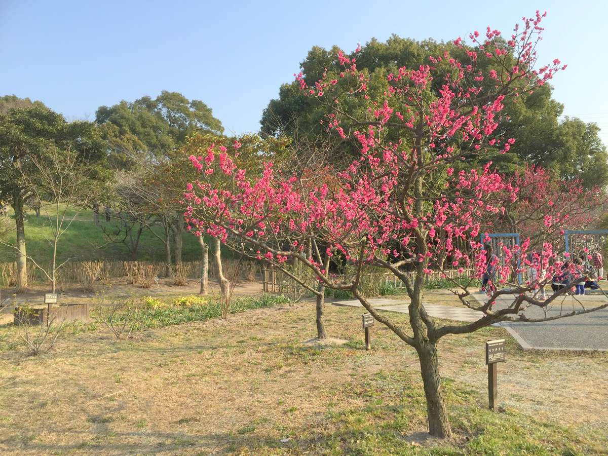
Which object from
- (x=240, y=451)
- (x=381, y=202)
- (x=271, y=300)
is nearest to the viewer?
(x=240, y=451)

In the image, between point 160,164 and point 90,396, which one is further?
point 160,164

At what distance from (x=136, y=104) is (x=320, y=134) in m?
21.5

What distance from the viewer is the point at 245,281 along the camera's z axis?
19594mm

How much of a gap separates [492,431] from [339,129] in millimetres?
3070

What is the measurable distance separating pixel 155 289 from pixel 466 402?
13597 mm

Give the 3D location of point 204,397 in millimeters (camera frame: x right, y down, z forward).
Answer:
(-1069, 1825, 4781)

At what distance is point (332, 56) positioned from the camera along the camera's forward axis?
74.4 ft

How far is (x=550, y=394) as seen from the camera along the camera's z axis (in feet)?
14.5

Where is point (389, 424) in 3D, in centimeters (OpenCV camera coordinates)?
(73, 167, 379)

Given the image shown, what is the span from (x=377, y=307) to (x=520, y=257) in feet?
21.5

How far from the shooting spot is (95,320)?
30.3 feet

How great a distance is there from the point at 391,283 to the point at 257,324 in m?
6.32

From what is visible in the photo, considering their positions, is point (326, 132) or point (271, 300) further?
point (326, 132)

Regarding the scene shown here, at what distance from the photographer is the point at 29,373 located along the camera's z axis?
570 cm

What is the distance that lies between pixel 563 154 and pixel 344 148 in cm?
1249

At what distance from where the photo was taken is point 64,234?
24.0m

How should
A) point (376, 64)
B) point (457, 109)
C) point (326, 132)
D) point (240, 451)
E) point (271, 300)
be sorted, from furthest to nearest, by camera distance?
1. point (376, 64)
2. point (326, 132)
3. point (271, 300)
4. point (457, 109)
5. point (240, 451)

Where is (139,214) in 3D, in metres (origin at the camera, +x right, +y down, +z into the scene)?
(-7.53, -0.64, 20.34)

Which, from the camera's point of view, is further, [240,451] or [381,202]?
[381,202]

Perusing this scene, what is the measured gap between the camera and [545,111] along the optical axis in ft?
76.4

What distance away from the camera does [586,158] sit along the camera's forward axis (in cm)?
2333

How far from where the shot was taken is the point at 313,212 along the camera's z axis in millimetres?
4750
